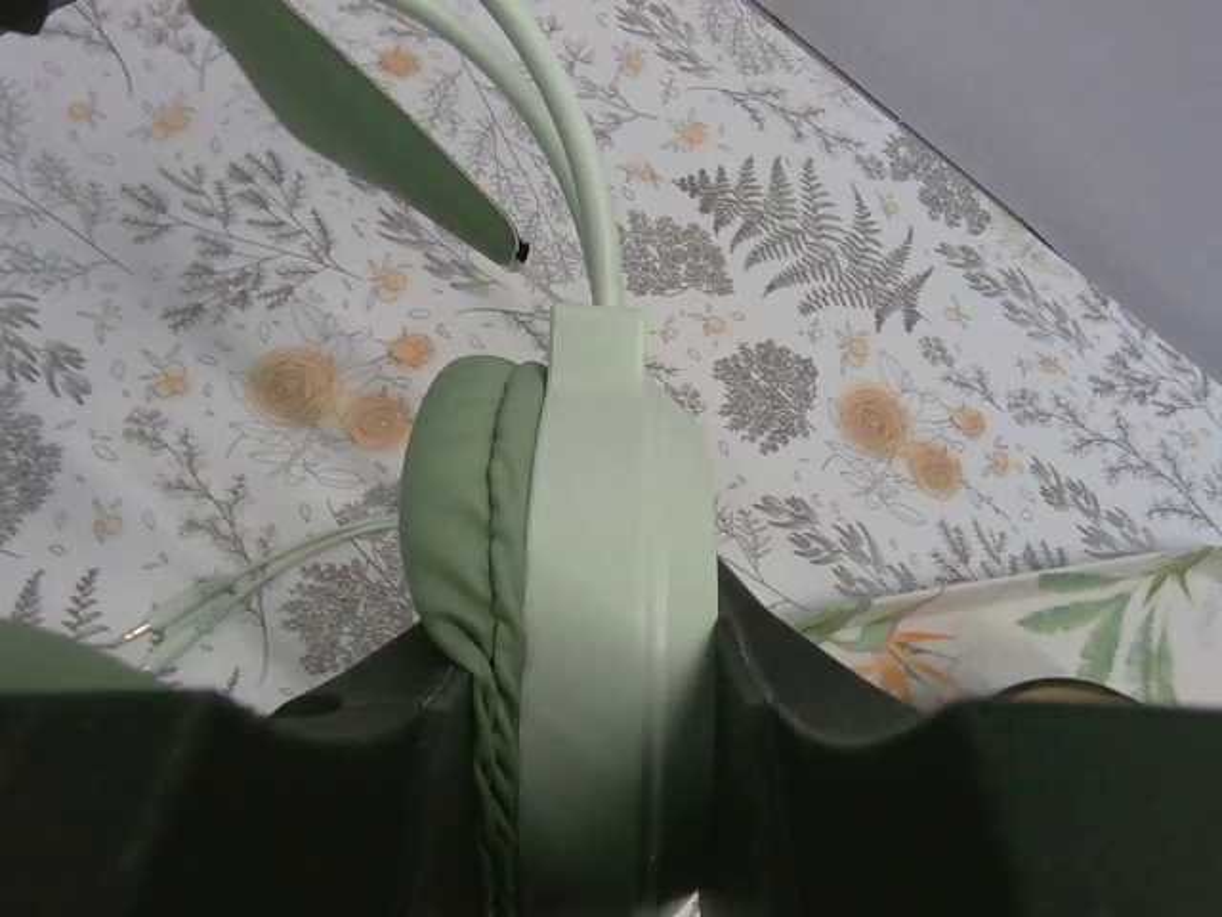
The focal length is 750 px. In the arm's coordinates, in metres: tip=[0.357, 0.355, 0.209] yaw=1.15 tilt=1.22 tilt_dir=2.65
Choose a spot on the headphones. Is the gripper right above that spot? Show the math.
Headphones: at (558, 533)
Where the gripper would land: (604, 563)
Offset right in the picture: about -0.016 m
Offset up in the picture: about -0.007 m (measured parallel to the ground, though from here the point appears above the landing spot)
Picture right, in the arm's axes = (cos(yaw), sin(yaw)) = (cos(1.15), sin(1.15)) = (0.408, 0.913)
Picture up, in the arm's axes = (-sin(yaw), cos(yaw)) = (-0.913, 0.408)
Move = offset right * picture right + offset up * picture up = -0.016 * (0.408, 0.913) + (-0.007) * (-0.913, 0.408) = (0.000, -0.017) m
New position = tip + move = (0.357, 0.355) + (0.000, -0.017) = (0.357, 0.338) m
Distance to move = sqrt(0.000^2 + (-0.017)^2) = 0.017 m
Lined up (within 0.02 m)? 0.017 < 0.02, so yes
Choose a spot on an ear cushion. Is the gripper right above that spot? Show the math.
Ear cushion: at (468, 463)
Where the gripper would land: (604, 563)
Offset right in the picture: about -0.027 m
Offset up in the picture: about 0.004 m
Picture right, in the arm's axes = (cos(yaw), sin(yaw)) = (cos(1.15), sin(1.15)) = (0.408, 0.913)
Picture up, in the arm's axes = (-sin(yaw), cos(yaw)) = (-0.913, 0.408)
Move = offset right * picture right + offset up * picture up = -0.027 * (0.408, 0.913) + 0.004 * (-0.913, 0.408) = (-0.015, -0.023) m
New position = tip + move = (0.357, 0.355) + (-0.015, -0.023) = (0.342, 0.332) m
Distance to move = sqrt((-0.015)^2 + (-0.023)^2) = 0.027 m
Lined up (within 0.02 m)? 0.027 >= 0.02, so no
